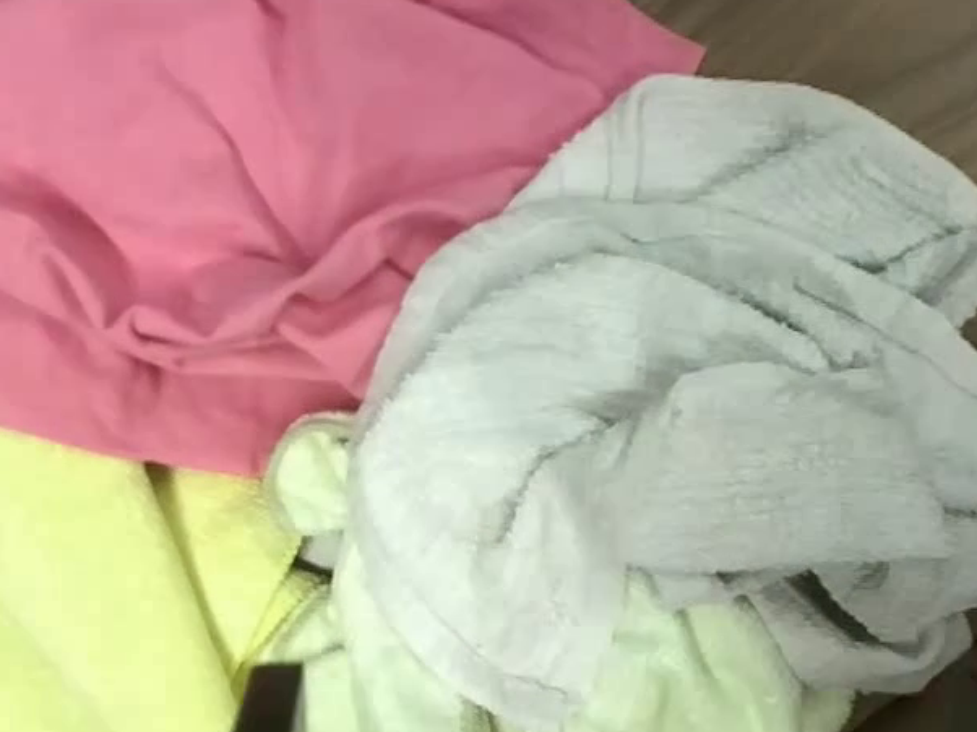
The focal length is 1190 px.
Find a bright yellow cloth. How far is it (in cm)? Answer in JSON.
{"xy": [99, 586], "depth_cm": 37.6}
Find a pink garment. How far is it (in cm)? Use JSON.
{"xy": [129, 159], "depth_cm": 36.1}
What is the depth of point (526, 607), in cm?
35.5
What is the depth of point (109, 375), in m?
0.373
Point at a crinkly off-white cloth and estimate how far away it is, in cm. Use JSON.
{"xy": [692, 403], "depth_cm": 32.8}
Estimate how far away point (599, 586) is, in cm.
34.8
